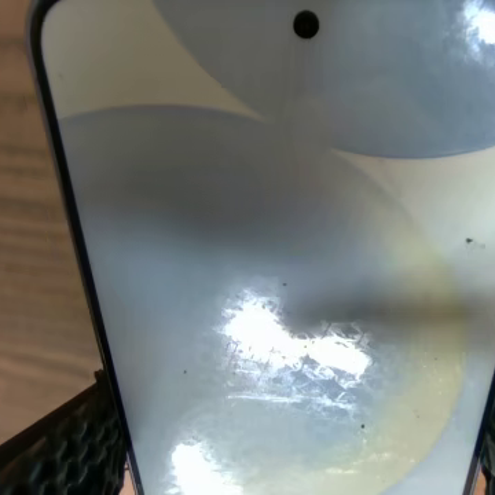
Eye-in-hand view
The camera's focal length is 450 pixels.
Where does the phone at (307,143) sit relative to the end effector, in its frame, along all three axes?
0.001 m to the right, 0.057 m up and 0.007 m back
